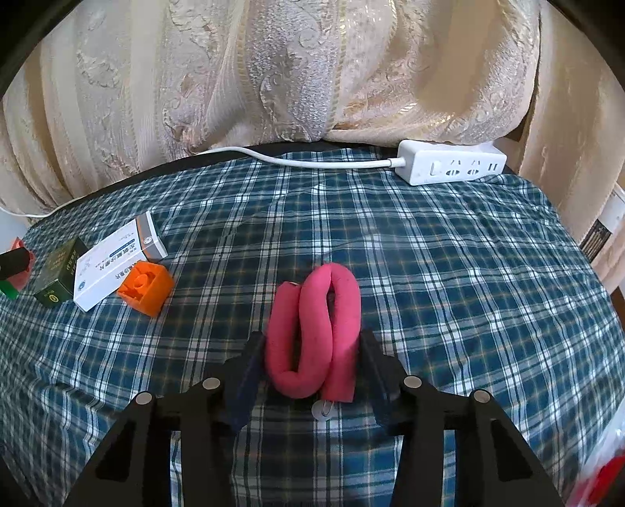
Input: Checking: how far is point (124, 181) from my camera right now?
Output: about 0.307 m
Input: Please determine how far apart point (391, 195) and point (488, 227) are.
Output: about 0.105 m
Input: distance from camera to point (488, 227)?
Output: about 0.187 m
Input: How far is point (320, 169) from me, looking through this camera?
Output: about 0.253 m
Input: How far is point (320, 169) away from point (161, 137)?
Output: about 0.253 m
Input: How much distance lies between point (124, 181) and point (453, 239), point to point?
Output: about 0.494 m
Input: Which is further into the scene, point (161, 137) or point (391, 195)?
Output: point (161, 137)
